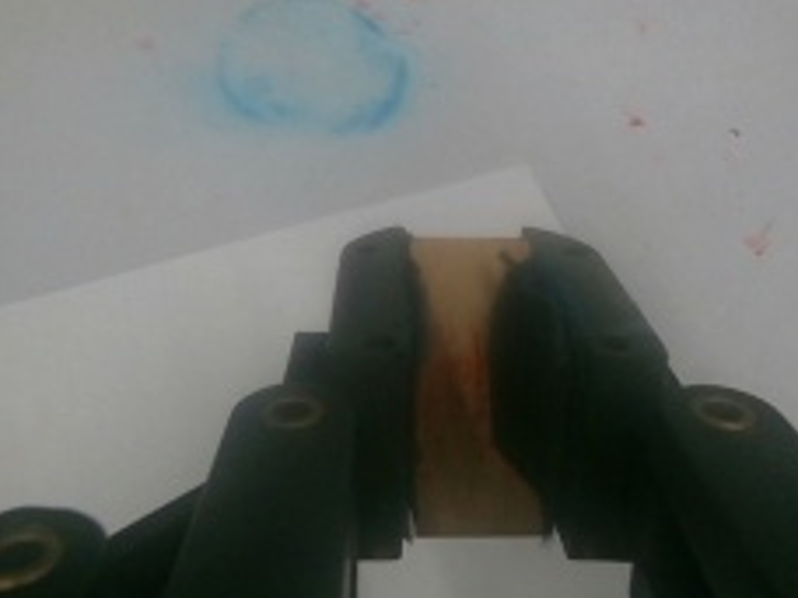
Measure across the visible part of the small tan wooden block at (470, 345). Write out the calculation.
True size ≈ 4.0 cm
Opposite edges: (466, 240), (480, 537)
Size in the image = sqrt((480 - 466)^2 + (537 - 240)^2) = 297 px
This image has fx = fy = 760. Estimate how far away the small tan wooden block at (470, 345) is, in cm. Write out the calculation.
Distance from the camera = focal length * true size / size in the image = 760 * 4.0 / 297 = 10.2 cm
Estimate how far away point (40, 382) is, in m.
0.154
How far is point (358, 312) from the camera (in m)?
0.088
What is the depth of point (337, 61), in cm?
19.7
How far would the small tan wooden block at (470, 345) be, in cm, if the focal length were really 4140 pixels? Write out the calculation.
Distance from the camera = focal length * true size / size in the image = 4140 * 4.0 / 297 = 55.8 cm
